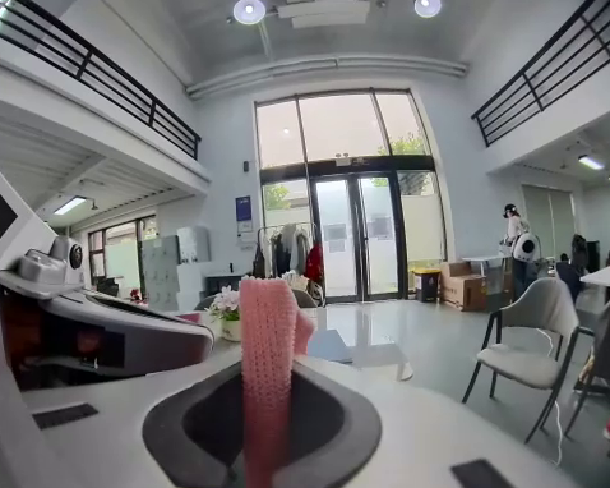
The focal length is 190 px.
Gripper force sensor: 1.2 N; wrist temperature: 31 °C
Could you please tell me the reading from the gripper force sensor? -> 1.2 N
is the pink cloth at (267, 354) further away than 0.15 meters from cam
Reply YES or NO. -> NO
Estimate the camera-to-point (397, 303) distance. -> 3.30 meters
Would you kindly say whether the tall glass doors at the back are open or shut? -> They are shut.
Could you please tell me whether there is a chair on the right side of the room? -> Yes, there is.
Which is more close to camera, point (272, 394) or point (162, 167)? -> Point (272, 394)
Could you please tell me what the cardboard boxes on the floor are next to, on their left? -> A dark bin with a yellow top.
